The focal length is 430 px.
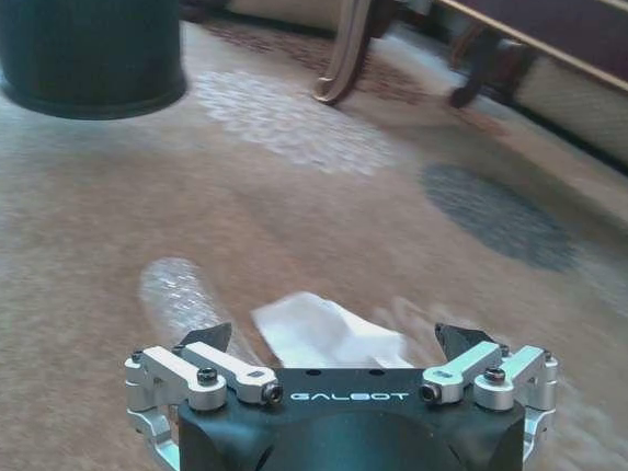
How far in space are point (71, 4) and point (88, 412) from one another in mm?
398

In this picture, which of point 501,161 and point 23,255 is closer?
point 23,255

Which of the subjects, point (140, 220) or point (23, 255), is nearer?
point (23, 255)

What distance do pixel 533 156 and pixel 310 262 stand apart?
116.6 centimetres

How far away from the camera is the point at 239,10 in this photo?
132.3cm

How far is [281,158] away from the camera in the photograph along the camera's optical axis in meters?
0.768

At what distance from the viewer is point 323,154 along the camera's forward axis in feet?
2.762

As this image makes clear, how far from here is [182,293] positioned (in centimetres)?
38.8

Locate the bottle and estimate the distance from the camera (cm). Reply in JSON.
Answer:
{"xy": [182, 297], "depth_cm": 38.4}

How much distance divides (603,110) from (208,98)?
1.580 meters

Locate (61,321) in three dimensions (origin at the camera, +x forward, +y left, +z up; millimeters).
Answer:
(376, 223, -76)

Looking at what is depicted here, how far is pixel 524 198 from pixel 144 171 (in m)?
0.887

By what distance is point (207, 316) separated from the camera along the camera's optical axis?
1.249 feet

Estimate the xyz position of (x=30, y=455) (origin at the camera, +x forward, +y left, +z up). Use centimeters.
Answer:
(29.2, 19.4, -15.1)

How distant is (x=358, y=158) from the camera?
89.2 cm

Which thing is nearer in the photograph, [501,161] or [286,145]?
[286,145]

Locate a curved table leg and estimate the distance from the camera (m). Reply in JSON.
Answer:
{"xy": [352, 44], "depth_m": 0.990}

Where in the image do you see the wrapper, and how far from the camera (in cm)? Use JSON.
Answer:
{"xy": [324, 334], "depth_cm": 44.6}

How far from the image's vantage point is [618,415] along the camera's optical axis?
0.541 m

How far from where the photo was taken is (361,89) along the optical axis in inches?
51.68
